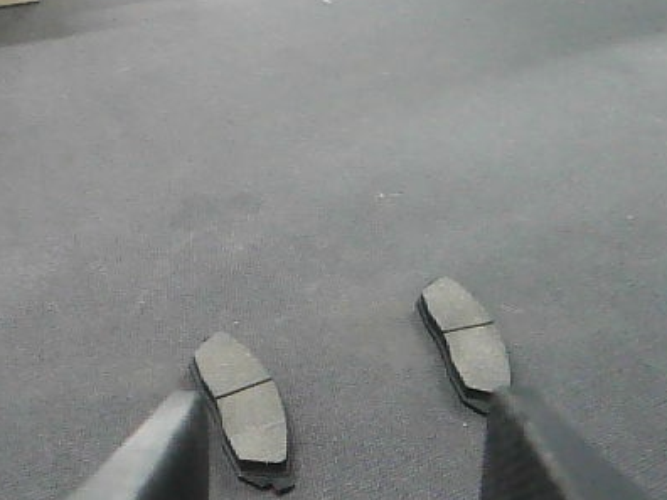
Input: Which is the more faraway one, the spot at pixel (x=411, y=418) or the spot at pixel (x=329, y=150)? Format: JSON
Output: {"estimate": "spot at pixel (x=329, y=150)"}
Input: Taking 8.3 inches as the threshold, is the spot at pixel (x=283, y=391) beyond it from the camera? Format: JSON
Output: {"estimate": true}
Input: What's the camera's distance to the spot at pixel (x=548, y=12) in inches? Format: JSON
Output: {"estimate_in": 36.8}
Input: How far away from the viewer does the spot at pixel (x=228, y=83) sit in inches? Format: JSON
Output: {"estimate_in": 31.0}
Input: Which is the more distant of the spot at pixel (x=110, y=229) and the spot at pixel (x=42, y=334)? Format: JSON
Output: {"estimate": "spot at pixel (x=110, y=229)"}
